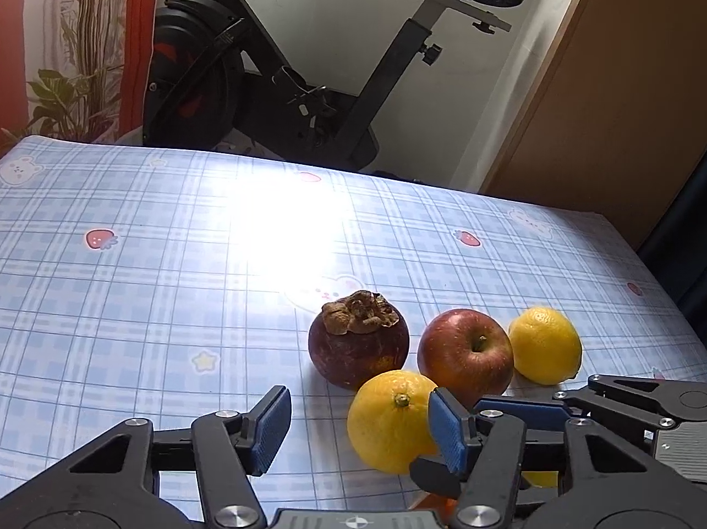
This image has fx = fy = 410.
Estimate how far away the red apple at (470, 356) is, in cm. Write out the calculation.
True size ≈ 6.3 cm
Edges: (428, 324), (508, 385)
Size in pixels = √((508 − 428)² + (385 − 324)²) = 101 px
Depth = focal length × true size / size in pixels = 410 × 6.3 / 101 = 25.6 cm
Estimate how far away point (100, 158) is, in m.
0.36
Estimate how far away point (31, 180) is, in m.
0.30
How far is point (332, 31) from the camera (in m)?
1.07
